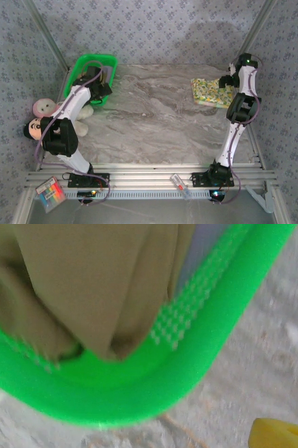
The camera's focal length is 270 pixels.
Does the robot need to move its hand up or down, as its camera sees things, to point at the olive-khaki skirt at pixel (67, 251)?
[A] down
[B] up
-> B
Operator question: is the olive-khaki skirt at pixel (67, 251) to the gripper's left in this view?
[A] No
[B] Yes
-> B
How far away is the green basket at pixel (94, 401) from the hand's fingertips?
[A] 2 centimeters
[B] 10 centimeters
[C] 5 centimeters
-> C
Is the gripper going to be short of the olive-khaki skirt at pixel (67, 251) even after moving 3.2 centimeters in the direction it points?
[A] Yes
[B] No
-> A
